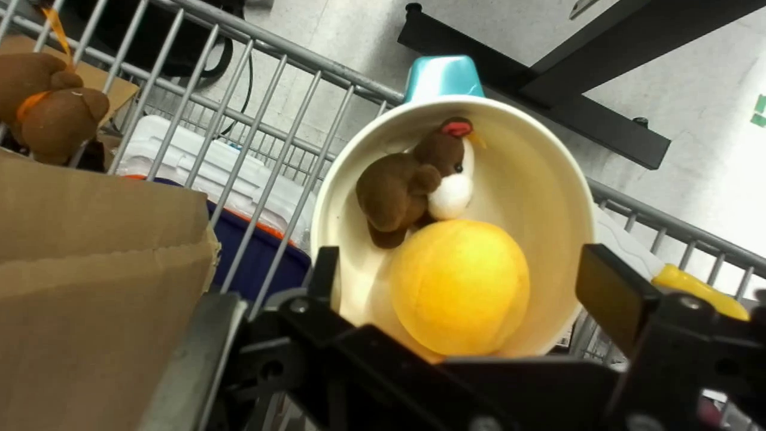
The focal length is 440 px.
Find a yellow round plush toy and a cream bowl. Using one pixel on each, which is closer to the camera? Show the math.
Yellow round plush toy: at (461, 294), depth ≈ 18.4 cm
Cream bowl: at (538, 173), depth ≈ 20.4 cm
Depths: 18.4 < 20.4
Answer: yellow round plush toy
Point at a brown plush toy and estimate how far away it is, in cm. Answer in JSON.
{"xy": [388, 191], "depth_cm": 19.8}
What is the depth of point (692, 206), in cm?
101.6
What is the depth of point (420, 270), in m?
0.194
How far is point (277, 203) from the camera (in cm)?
64.6
